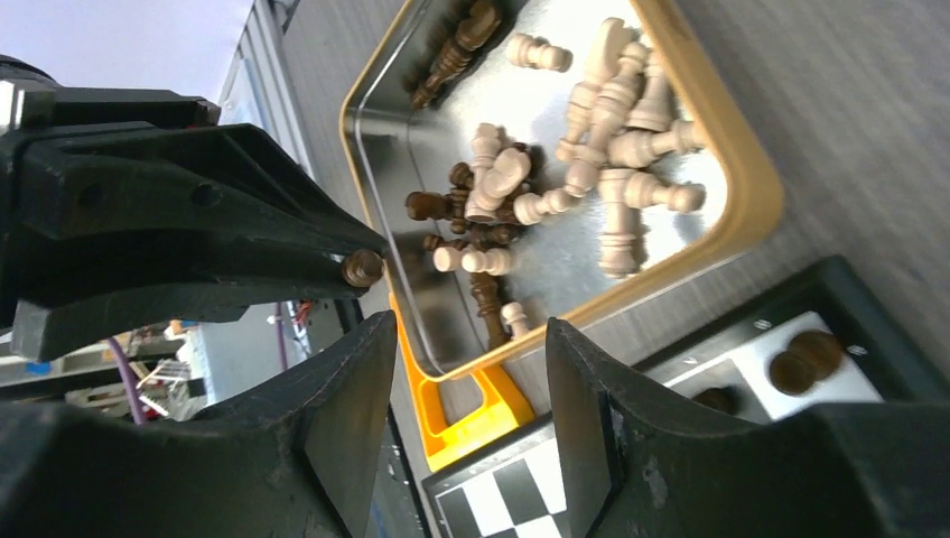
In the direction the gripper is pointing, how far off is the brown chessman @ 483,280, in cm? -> The brown chessman @ 483,280 is 8.9 centimetres ahead.
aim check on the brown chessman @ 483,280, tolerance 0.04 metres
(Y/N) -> N
